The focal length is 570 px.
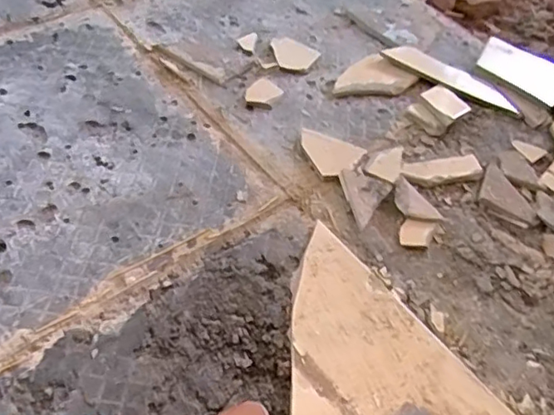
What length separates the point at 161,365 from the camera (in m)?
0.57

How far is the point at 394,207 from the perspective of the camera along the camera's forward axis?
71.9 centimetres

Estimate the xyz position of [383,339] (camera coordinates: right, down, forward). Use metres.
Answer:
(0.112, 0.138, 0.599)

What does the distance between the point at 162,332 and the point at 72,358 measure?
0.09 metres

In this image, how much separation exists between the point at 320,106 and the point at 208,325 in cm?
38.9

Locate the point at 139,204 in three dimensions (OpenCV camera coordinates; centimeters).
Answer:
(-16.8, -0.4, 69.7)

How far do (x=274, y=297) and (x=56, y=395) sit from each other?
0.24m

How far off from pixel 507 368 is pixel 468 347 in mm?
43

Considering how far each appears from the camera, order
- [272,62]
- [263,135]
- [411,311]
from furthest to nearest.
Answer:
[272,62] → [263,135] → [411,311]

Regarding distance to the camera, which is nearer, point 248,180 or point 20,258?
point 20,258

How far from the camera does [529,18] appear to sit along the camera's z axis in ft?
4.04

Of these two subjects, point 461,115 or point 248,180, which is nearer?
point 248,180

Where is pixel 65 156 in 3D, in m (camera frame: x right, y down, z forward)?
(-0.275, -0.066, 0.740)

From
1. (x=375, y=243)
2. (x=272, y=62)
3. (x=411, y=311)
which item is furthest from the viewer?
(x=272, y=62)

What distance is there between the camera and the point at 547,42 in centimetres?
113.8

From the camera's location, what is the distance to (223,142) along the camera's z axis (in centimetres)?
78.1

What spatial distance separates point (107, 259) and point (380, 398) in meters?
0.33

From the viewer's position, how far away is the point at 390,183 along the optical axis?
2.427 feet

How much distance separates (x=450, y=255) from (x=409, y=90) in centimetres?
29.6

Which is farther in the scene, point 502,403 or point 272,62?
point 272,62

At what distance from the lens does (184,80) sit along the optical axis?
2.822ft

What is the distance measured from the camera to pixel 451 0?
1.21 metres

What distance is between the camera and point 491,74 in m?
0.90
